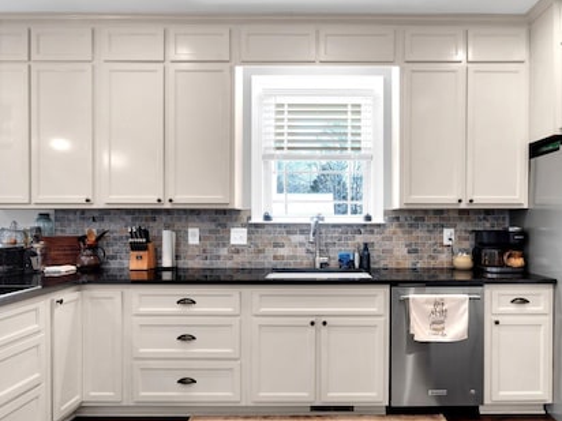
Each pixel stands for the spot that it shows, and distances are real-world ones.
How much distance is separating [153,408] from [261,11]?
274cm

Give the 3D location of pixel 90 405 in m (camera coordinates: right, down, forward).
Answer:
(-1.21, 1.25, 3.04)

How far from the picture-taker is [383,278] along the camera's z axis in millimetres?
2915

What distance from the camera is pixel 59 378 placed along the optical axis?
2.76 metres

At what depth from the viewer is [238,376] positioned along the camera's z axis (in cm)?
293

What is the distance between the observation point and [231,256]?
359 cm

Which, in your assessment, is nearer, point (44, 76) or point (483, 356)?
point (483, 356)

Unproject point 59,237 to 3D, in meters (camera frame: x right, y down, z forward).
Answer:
(-1.60, 0.20, 3.52)

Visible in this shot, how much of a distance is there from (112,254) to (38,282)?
879 mm

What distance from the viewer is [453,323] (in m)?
2.81

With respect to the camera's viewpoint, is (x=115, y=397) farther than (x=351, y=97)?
No

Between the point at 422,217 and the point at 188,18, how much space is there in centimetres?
221

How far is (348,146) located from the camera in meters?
3.65

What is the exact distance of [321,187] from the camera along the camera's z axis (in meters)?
3.70

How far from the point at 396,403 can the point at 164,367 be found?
1.48 m

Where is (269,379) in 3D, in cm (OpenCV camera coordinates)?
(-7, 107, 291)

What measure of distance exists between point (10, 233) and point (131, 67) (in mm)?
1524

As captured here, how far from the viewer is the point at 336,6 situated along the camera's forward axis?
3.14 meters

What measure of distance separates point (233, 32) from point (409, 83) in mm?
1279

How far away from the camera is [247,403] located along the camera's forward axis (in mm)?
2931

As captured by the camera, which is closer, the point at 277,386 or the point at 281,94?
the point at 277,386
